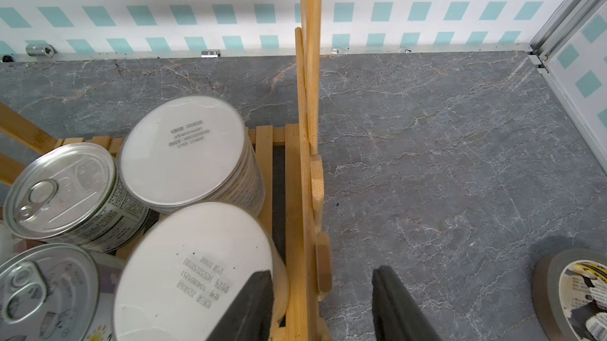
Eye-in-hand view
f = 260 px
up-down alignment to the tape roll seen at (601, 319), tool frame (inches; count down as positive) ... 6
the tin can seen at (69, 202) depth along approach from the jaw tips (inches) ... 4
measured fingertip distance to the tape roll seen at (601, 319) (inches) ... 12
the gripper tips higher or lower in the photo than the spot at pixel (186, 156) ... lower
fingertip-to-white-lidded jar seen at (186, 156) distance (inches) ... 5
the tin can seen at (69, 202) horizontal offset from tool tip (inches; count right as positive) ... -8
